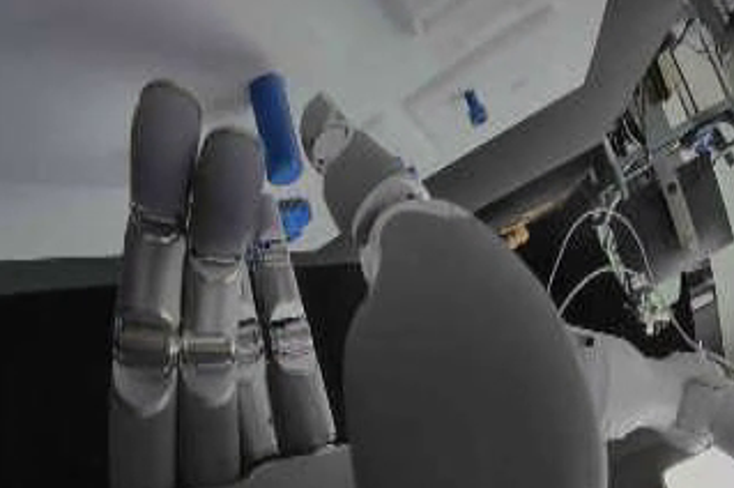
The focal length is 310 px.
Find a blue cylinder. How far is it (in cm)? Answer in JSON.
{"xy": [270, 104], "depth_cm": 12.0}
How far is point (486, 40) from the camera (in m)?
0.155
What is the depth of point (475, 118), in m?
0.189
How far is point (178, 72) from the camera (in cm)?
11.1
